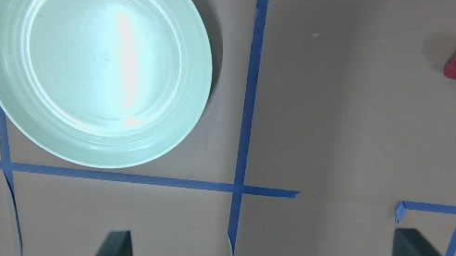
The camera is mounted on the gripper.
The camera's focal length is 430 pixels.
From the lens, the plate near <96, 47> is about 38.0 centimeters away.
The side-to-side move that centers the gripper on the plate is 13.4 centimeters to the left.
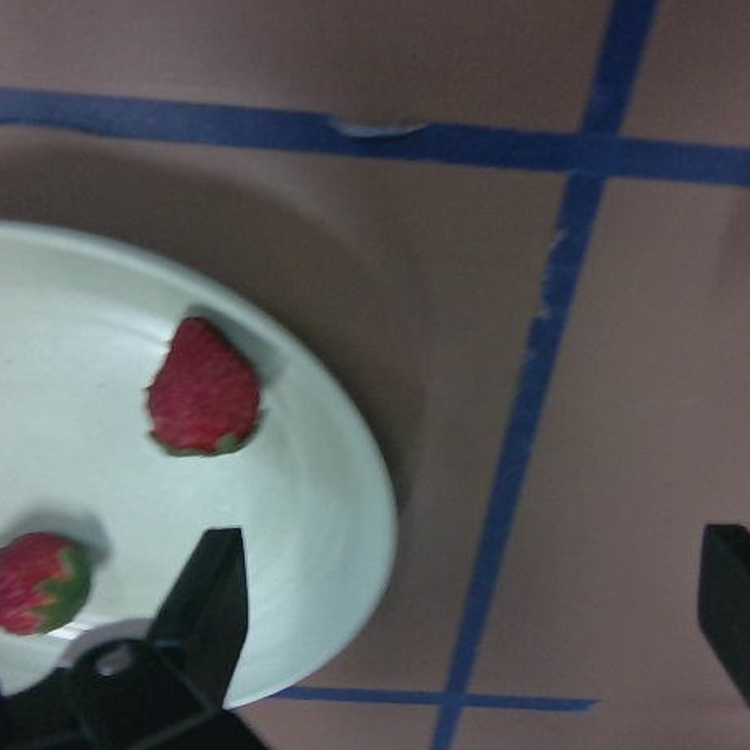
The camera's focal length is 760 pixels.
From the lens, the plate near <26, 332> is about 19.3 centimeters away.
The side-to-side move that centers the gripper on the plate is 11.2 centimeters to the left.
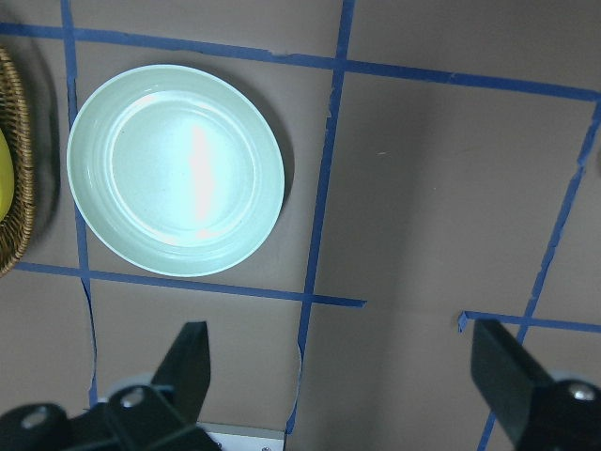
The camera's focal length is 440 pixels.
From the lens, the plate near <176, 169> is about 41.2 centimeters away.
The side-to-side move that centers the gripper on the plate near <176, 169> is 14.1 centimeters to the left.
